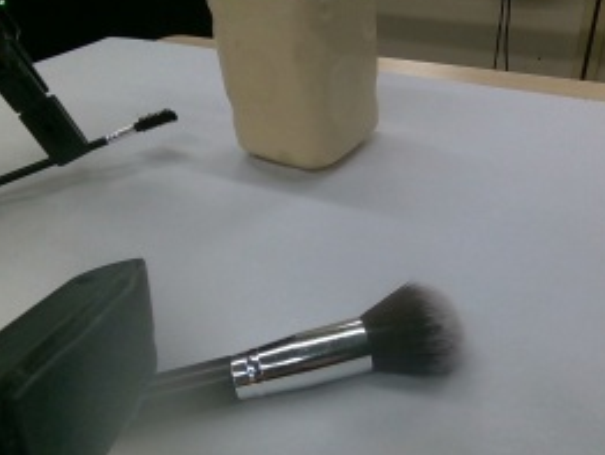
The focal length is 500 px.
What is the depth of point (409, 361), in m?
0.188
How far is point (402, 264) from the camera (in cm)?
24.5
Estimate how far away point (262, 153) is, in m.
0.337
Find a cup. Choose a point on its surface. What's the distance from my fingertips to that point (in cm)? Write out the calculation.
Where the fingertips would meet: pixel (389, 271), depth ≈ 11.2 cm
Cup: pixel (292, 10), depth ≈ 26.2 cm
Forward = object depth - fingertip depth = 26.2 - 11.2 = 15.0 cm
Right of the fingertips ≈ -3.9 cm
Down from the fingertips ≈ -12.7 cm
Straight-line distance = sqrt(forward^2 + right^2 + down^2) = sqrt(15.0^2 + (-3.9)^2 + (-12.7)^2) = 20.0 cm
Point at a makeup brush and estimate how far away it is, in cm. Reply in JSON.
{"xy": [400, 340], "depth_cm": 18.7}
